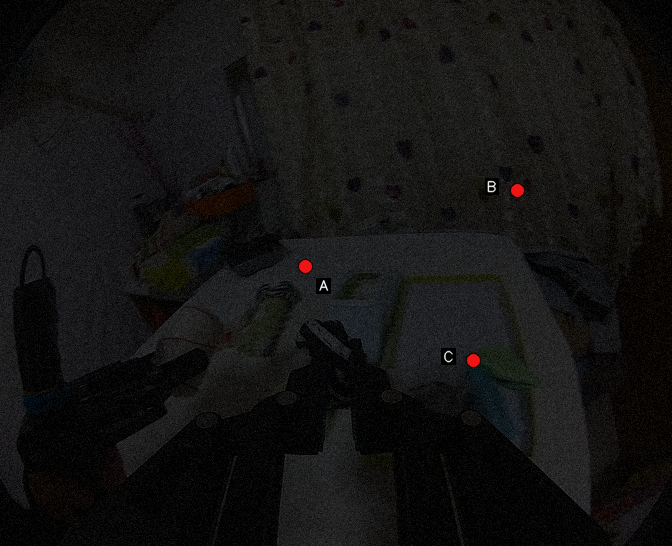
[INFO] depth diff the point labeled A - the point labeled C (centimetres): 37.4
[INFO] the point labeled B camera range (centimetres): 58.8
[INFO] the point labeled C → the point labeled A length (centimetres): 43.8
